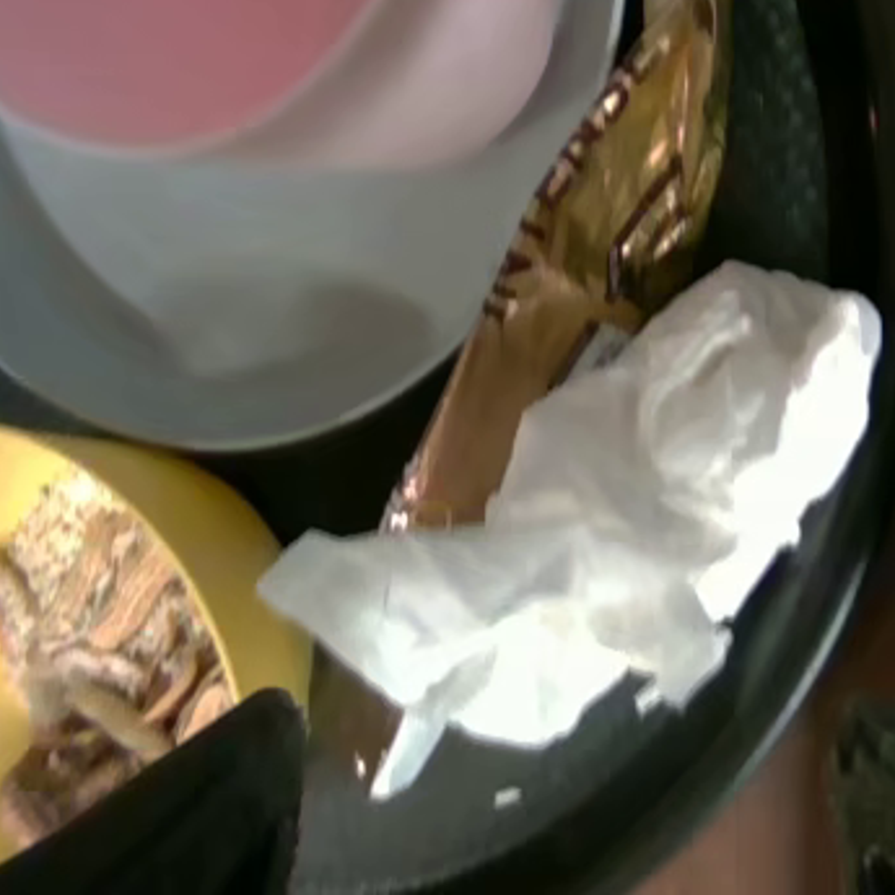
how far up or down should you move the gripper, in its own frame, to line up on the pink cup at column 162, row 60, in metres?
Up by 0.069 m.
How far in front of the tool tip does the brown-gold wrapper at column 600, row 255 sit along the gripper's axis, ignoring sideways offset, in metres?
0.079 m.
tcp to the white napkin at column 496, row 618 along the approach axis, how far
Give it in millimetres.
31 mm.
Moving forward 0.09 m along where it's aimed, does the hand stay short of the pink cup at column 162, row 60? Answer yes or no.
No.
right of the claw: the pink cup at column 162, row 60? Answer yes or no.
No.
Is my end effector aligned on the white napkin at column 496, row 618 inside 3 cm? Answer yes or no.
Yes.
